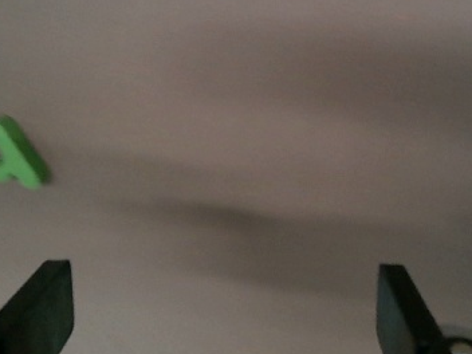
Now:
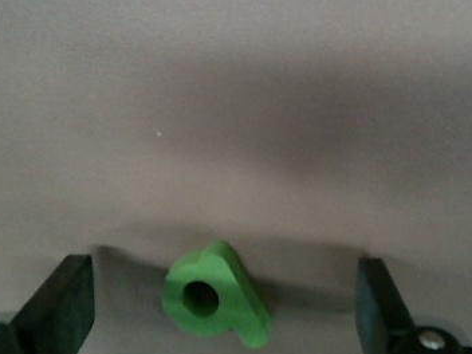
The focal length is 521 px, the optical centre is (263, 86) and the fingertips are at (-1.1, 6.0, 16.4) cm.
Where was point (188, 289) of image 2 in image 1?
out of view
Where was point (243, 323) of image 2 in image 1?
[23, 172]
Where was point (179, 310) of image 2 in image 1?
out of view
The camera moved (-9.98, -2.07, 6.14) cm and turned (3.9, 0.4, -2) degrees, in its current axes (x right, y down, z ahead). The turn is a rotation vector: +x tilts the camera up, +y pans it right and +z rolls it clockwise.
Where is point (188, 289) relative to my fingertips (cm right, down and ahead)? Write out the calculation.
Same point in image 1: out of view, so can't triangulate
Depth ≈ 15.4 cm
Right of the camera = (x - centre x) · depth / focal length = (188 - 263) · 15.4 / 521 = -2.2 cm
Down from the camera = (y - centre y) · depth / focal length = (289 - 86) · 15.4 / 521 = 6.0 cm
Offset = (right, down, depth) - fingertips = (-2.2, 6.0, 15.4) - (-1.1, 6.0, 16.4) = (-1.1, 0.0, -1.0) cm
If I closed now, would that point be between the fingertips? yes
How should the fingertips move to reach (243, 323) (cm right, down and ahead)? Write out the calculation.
Same point in image 1: (23, 172)
Lens distortion: small
With the camera's turn undone = (23, 172) rotated by (-3.9, -0.4, 2) degrees = (12, 201)
Parallax in x = 12 - 243 = -231 px
Pixels from centre = 12 - 263 = -251 px
Depth = (focal length · move right - pixels from centre · move ahead) / parallax = (521 · (-9.98) - (-251) · 6.14) / (-231) = (-5199.58 - (-1541.14)) / (-231) = -3658.44 / (-231) = 15.8 cm
Right of the camera = (x - centre x) · depth / focal length = (243 - 263) · 15.8 / 521 = -0.6 cm
Down from the camera = (y - centre y) · depth / focal length = (323 - 86) · 15.8 / 521 = 7.2 cm
Offset = (right, down, depth) - fingertips = (-0.6, 7.2, 15.8) - (-1.1, 6.0, 16.4) = (0.5, 1.2, -0.6) cm
If I closed now, would that point be between the fingertips? maybe
